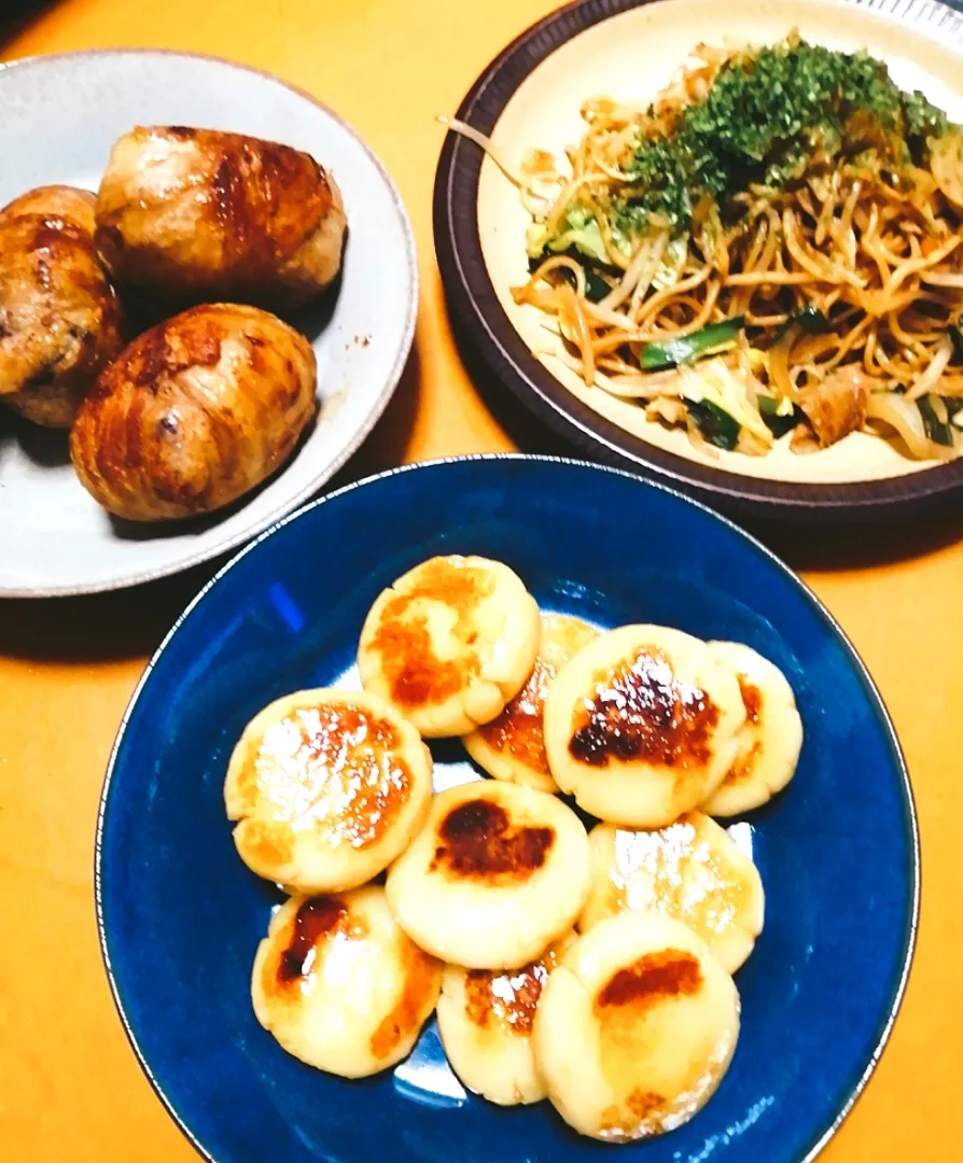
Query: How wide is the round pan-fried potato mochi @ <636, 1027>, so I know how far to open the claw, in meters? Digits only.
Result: 0.05
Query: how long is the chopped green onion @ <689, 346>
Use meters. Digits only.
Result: 0.04
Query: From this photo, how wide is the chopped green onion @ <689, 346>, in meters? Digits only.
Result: 0.01
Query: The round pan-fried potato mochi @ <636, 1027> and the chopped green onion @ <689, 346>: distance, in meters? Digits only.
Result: 0.23
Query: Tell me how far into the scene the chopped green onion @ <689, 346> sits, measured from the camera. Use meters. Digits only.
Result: 0.50
